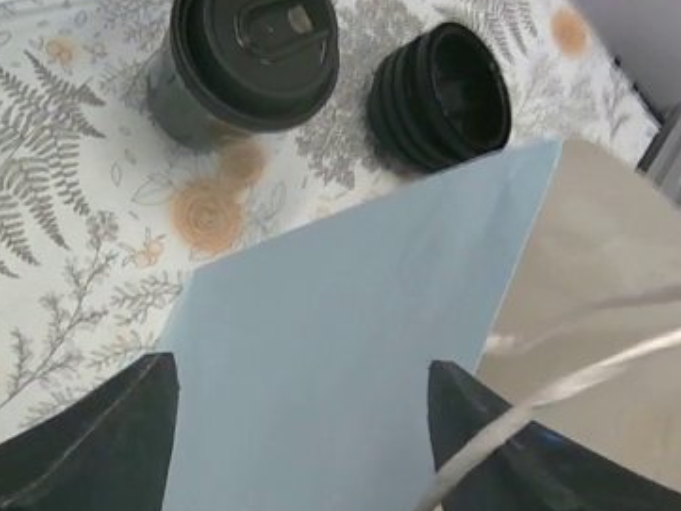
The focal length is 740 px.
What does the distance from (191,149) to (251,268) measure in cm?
12.4

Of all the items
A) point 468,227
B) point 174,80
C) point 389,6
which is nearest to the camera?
point 468,227

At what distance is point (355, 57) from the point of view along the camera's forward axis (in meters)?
0.511

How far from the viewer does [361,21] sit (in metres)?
0.518

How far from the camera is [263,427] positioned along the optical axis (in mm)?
251

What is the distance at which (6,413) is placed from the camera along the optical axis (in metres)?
0.361

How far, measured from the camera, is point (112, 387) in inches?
4.74

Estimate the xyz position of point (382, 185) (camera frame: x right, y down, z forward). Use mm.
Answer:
(28, -47, 504)

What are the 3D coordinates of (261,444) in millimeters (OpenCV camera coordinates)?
(-27, 63, 246)

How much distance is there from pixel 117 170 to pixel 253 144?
0.289 feet

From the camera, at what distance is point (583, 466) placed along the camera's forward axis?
0.295ft

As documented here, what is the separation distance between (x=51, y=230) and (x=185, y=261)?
76mm

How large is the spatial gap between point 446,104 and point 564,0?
8.67 inches

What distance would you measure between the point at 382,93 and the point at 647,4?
309mm

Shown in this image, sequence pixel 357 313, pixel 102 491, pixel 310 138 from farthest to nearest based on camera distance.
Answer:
1. pixel 310 138
2. pixel 357 313
3. pixel 102 491

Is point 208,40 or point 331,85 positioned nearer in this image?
point 208,40

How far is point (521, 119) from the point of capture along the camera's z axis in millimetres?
583

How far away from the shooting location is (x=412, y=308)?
0.215m

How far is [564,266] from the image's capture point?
7.83 inches

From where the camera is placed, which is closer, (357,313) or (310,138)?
(357,313)

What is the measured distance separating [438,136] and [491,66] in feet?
0.266

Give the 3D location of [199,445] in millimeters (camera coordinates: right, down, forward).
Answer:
(-56, 75, 286)

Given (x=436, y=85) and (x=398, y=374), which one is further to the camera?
(x=436, y=85)
